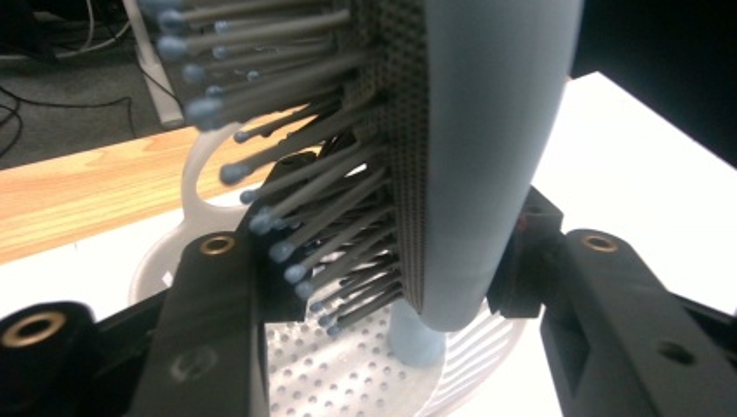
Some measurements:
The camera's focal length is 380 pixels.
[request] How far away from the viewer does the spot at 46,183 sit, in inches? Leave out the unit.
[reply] 10.4
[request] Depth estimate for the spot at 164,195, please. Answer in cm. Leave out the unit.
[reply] 27.2
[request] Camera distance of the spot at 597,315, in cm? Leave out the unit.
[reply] 6.2
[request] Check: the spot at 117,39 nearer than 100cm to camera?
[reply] no
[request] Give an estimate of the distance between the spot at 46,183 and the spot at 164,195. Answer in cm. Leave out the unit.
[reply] 8.1
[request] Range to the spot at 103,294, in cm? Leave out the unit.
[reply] 20.6
